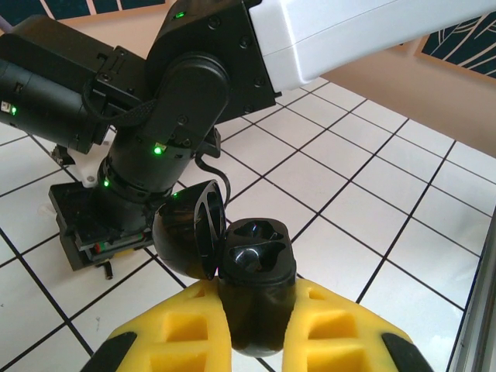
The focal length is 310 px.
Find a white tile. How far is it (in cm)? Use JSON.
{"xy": [370, 220], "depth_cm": 43.0}
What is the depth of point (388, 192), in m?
0.477
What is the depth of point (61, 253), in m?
0.334
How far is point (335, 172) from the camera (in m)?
0.497
